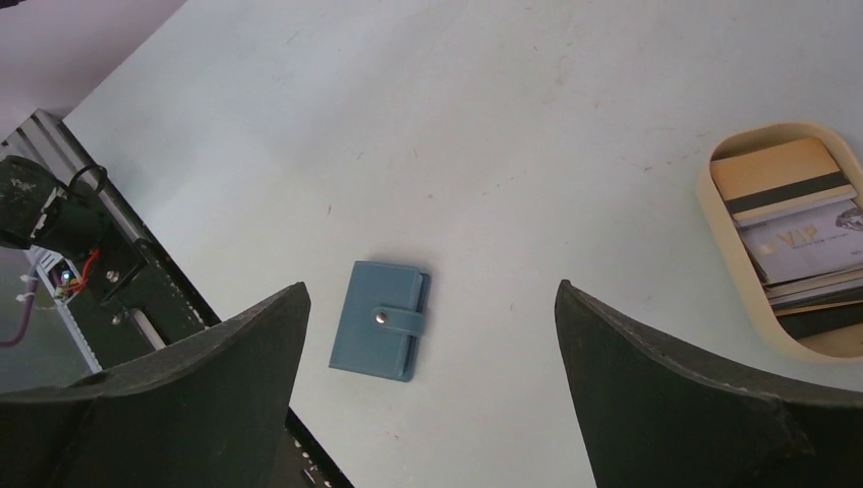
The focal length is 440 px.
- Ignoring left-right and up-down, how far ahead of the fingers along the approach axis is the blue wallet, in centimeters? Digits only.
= 11
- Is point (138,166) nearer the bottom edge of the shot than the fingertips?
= no
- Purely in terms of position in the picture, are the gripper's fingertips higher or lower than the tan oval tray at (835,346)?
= higher
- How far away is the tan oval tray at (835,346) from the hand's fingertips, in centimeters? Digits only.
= 35
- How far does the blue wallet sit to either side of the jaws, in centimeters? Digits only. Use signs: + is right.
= -5
